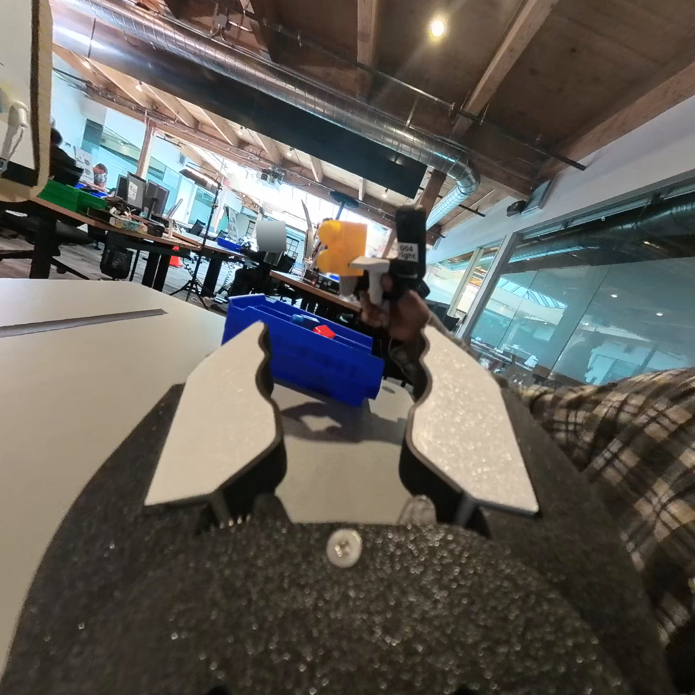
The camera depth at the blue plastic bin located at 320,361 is 0.50 m.
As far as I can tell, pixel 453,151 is 3.41 m from the camera.
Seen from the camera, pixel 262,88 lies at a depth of 3.41 m.
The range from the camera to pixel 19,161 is 0.30 m.
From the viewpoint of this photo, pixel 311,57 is 3.47 m away.
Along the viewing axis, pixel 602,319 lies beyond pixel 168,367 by 1.78 m.
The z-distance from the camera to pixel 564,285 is 2.71 m.
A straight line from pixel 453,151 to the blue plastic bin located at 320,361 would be 3.93 m long.
